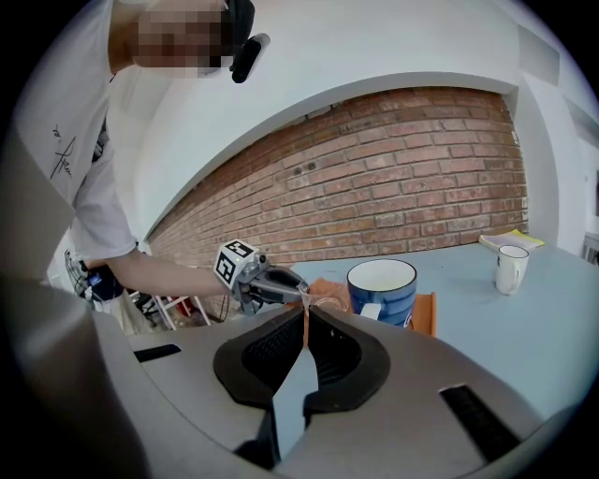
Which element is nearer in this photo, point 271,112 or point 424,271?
point 424,271

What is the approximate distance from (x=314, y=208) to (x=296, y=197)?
0.345 feet

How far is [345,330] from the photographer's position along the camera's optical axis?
0.238 ft

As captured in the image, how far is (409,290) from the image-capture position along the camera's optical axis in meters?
0.11

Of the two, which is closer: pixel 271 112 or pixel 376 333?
pixel 376 333

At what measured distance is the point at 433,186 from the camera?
1.363 feet

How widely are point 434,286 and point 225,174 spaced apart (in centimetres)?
114.3

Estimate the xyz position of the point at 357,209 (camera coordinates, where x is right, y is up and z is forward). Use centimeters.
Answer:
(21.7, 12.5, 56.0)

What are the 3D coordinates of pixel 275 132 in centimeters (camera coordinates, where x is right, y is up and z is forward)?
(-14.9, 53.6, 60.4)

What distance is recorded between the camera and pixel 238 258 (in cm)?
25.1

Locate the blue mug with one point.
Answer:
(383,290)

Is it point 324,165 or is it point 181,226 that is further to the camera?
point 181,226

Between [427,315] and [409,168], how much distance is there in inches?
20.82

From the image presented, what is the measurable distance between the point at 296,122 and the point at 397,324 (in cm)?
78.1

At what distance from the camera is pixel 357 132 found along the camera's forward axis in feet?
1.56

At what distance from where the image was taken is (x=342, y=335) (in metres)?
0.07

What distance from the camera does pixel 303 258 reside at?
0.72 m

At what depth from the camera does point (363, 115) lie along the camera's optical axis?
0.44m
